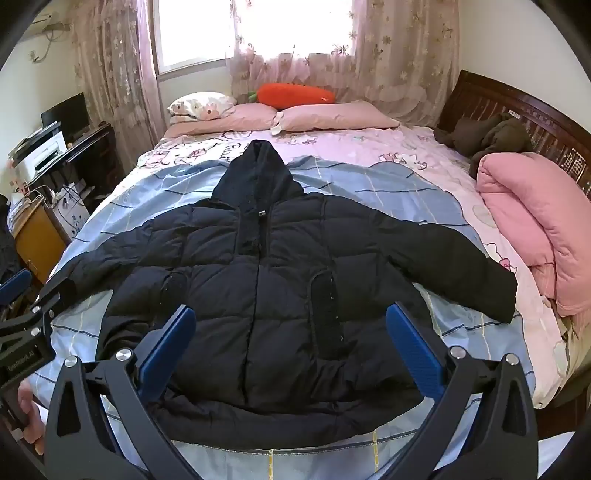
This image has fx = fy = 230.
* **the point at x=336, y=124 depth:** 1090 millimeters.
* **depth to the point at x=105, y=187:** 1441 millimeters.
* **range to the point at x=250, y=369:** 285 millimeters.
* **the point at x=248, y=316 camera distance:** 356 millimeters.
